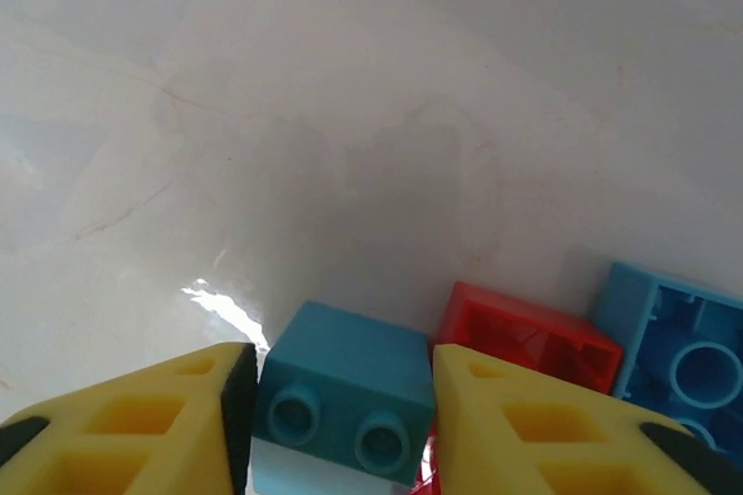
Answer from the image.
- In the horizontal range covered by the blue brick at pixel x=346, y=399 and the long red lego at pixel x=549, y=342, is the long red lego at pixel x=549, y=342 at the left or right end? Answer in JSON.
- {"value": "right"}
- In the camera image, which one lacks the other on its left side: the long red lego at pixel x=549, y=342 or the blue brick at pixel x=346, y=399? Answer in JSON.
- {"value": "the blue brick"}
